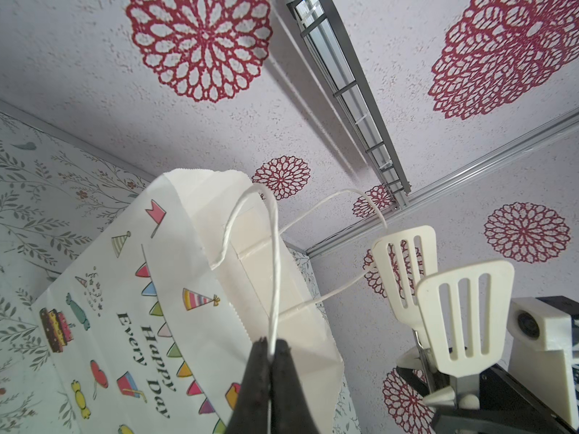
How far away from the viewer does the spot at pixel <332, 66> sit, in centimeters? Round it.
41 cm
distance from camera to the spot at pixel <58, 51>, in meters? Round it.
0.32 m
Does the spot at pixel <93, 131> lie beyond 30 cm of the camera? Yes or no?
Yes
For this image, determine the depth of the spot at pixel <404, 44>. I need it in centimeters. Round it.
47 cm
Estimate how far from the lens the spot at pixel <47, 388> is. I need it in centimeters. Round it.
24 cm
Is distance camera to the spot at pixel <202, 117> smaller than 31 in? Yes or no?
Yes
